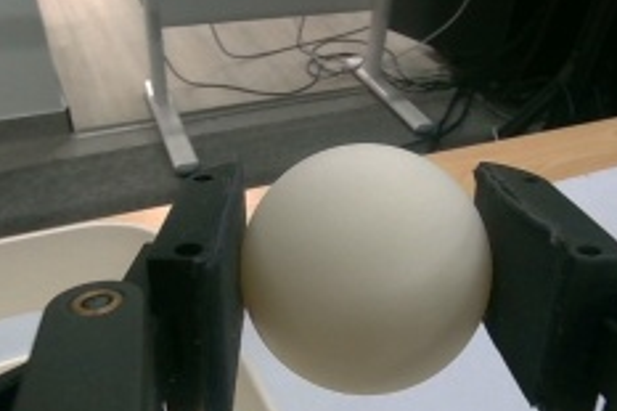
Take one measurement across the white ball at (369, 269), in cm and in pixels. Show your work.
Actual span ≈ 4.4 cm
Endpoints: (244, 269), (491, 269)
Span in the image = 491 − 244 = 247 px
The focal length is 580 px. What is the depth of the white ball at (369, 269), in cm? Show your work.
Distance from the camera = focal length × actual span ÷ span in the image = 580 × 4.4 ÷ 247 = 10.3 cm
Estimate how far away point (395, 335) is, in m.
0.10
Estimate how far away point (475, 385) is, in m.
0.36
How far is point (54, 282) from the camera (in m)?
0.22
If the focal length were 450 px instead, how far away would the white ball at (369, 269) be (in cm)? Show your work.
Distance from the camera = focal length × actual span ÷ span in the image = 450 × 4.4 ÷ 247 = 8.0 cm
